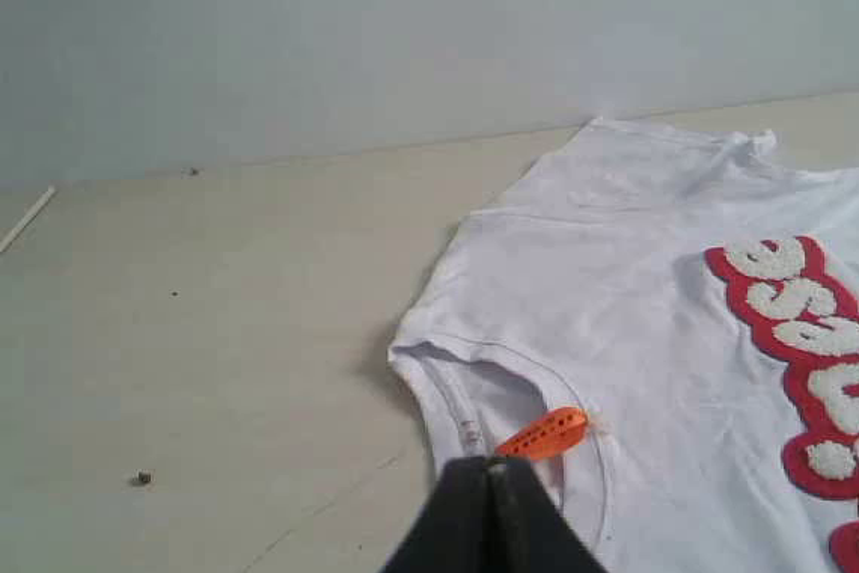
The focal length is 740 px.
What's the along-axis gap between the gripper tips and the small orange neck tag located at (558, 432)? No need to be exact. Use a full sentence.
The approach depth from the fingertips to the small orange neck tag located at (558, 432) is about 21cm.

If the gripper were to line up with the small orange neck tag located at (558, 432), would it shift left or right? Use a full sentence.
To reach the small orange neck tag located at (558, 432), the hand has to go right.

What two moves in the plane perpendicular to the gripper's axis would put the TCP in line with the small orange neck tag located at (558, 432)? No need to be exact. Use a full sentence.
To center the small orange neck tag located at (558, 432) on the tool axis, the gripper moves 4cm to the right and 10cm down.

